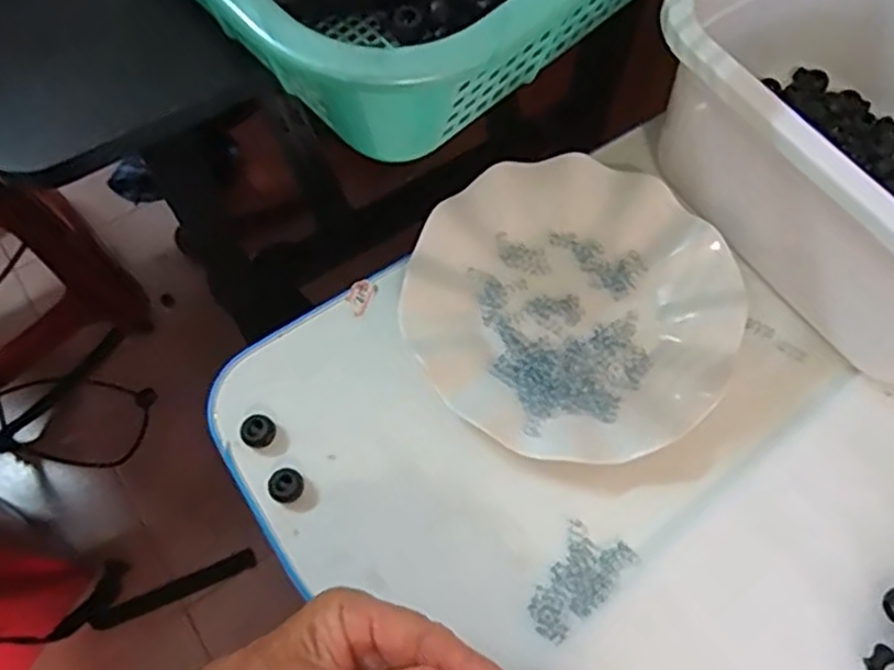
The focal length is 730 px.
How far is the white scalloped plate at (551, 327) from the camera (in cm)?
41.5
